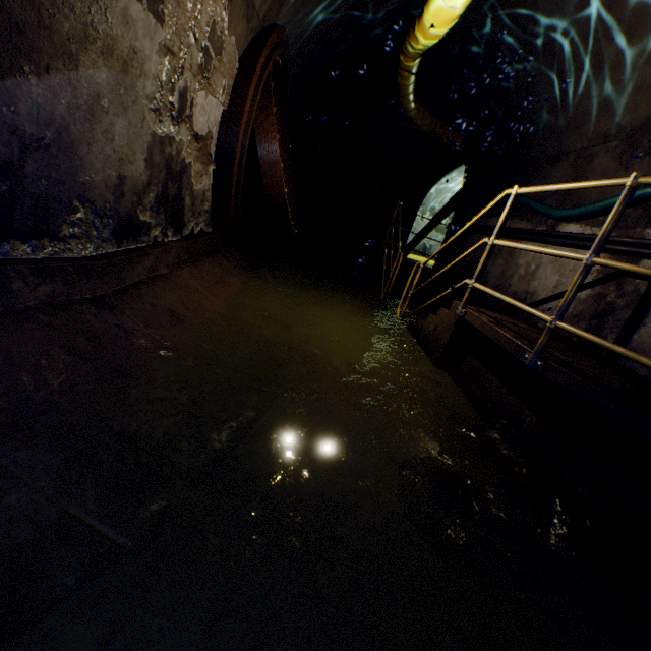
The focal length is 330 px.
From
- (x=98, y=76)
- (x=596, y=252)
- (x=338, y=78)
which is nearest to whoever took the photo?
(x=98, y=76)

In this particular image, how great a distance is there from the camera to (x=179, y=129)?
2.90 metres

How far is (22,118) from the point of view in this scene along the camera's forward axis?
160 cm

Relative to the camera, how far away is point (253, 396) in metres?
2.32

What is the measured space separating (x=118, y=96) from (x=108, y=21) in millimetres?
355

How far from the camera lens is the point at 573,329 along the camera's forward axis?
85.1 inches

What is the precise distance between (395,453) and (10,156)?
286 cm

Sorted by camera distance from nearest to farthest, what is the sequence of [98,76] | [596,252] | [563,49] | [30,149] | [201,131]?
[30,149] < [98,76] < [596,252] < [201,131] < [563,49]

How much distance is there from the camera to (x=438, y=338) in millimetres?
3893

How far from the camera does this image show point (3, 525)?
3.71ft

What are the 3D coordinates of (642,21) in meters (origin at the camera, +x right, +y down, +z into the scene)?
(3.19, -3.05, 3.27)

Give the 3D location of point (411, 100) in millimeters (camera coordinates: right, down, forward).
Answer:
(2033, -5329, 7699)

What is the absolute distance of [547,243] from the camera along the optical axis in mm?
4562

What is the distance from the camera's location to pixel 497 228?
10.7 ft

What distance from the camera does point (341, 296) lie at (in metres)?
6.74

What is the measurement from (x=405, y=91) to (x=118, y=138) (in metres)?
7.09

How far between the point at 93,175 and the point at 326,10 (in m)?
4.94

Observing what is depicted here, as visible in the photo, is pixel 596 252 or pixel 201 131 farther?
pixel 201 131

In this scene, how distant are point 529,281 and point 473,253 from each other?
6.51 feet

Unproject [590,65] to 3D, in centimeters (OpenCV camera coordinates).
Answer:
(323, -317, 396)

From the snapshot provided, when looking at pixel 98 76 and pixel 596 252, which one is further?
pixel 596 252

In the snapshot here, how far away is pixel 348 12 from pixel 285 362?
5755mm
